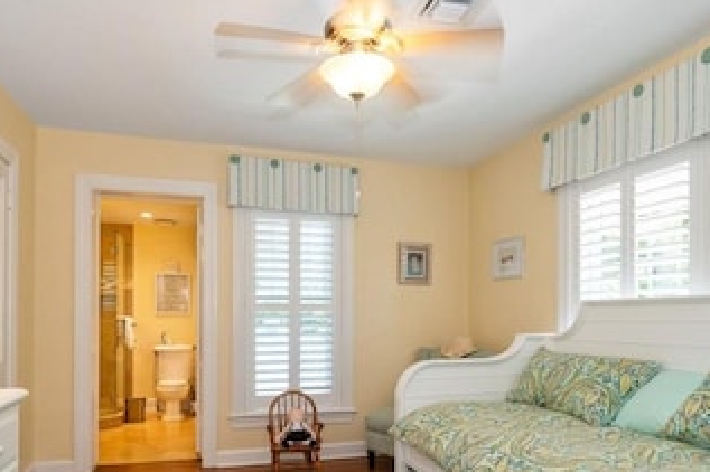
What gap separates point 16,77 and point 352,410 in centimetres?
321

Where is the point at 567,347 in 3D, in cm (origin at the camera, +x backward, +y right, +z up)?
(-305, 132, -75)

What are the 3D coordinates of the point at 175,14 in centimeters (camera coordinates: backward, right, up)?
(-233, -81, 94)

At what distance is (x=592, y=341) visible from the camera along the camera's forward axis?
2902 mm

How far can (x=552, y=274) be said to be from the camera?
11.1 ft

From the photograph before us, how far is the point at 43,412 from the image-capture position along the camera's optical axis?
3.25 metres

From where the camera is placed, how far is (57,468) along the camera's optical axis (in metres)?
3.18

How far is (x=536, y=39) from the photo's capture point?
2582mm

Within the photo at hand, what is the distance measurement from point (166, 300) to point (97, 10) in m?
4.17

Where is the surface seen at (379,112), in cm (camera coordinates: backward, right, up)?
(-333, 14, 73)

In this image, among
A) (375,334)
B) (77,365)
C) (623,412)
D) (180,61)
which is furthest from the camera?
(375,334)

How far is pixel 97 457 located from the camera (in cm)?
352

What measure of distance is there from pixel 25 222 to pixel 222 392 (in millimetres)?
1826

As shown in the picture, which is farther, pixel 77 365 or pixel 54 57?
pixel 77 365

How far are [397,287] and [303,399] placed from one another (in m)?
1.25

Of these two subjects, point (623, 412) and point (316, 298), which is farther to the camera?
point (316, 298)

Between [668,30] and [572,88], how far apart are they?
601 mm

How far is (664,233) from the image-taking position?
2726 millimetres

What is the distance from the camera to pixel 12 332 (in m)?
2.88

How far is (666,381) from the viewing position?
229 cm

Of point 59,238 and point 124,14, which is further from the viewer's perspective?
point 59,238

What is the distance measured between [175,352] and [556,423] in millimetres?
4331

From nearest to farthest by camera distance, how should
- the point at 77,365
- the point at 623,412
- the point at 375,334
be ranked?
the point at 623,412
the point at 77,365
the point at 375,334
